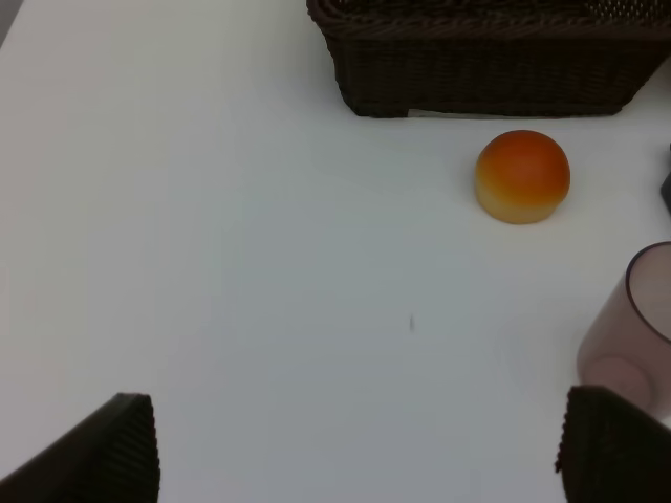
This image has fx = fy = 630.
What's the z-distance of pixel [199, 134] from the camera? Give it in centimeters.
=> ~51.5 centimetres
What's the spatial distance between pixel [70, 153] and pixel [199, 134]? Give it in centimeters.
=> ~10.0 centimetres
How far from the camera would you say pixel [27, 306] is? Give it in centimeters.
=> ~42.0 centimetres
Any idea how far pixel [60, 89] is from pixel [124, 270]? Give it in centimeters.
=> ~20.6 centimetres
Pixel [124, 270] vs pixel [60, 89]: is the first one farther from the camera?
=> no
